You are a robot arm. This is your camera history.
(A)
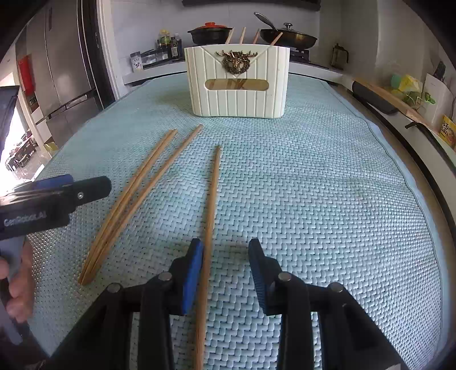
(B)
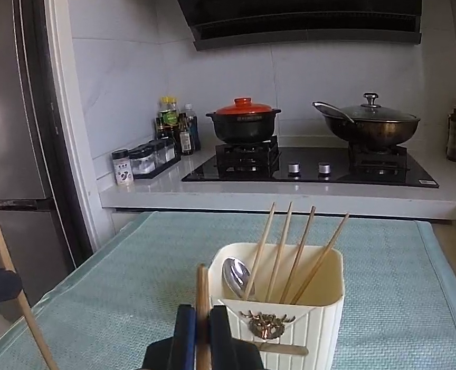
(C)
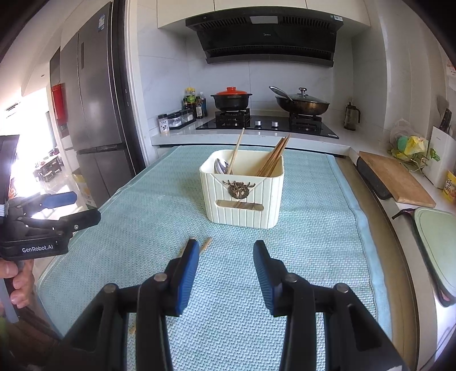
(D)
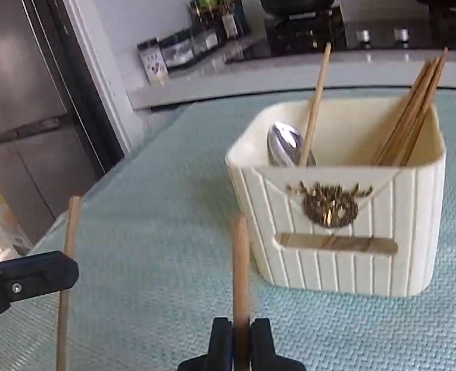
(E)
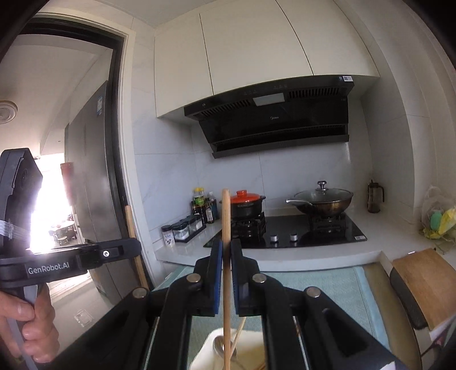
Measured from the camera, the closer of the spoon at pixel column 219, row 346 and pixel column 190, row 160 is the spoon at pixel column 219, row 346.
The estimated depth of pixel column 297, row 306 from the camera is 64 millimeters.
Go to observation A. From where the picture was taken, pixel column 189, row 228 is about 142 millimeters away.
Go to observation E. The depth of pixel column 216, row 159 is 1236 millimeters.
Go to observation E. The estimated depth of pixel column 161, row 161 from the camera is 950 millimeters.
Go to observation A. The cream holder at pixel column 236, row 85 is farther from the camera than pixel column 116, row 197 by 59 millimeters.
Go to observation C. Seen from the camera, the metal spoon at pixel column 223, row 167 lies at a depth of 413 millimeters.
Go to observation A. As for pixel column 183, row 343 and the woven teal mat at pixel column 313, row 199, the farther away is the woven teal mat at pixel column 313, row 199.
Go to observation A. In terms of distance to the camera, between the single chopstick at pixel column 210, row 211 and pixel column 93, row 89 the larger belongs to pixel column 93, row 89.
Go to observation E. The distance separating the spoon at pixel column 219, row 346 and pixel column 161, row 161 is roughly 929 millimeters.
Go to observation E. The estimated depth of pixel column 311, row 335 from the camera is 46 millimeters.
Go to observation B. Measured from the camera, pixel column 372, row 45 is 1112 millimeters away.
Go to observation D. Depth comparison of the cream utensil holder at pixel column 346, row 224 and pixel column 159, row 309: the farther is pixel column 159, row 309.
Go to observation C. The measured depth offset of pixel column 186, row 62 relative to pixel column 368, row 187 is 589 millimeters.
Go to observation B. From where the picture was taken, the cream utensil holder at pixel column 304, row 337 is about 314 millimeters away.
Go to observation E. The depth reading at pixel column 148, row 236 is 808 millimeters.
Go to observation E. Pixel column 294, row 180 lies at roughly 1070 millimeters from the camera.
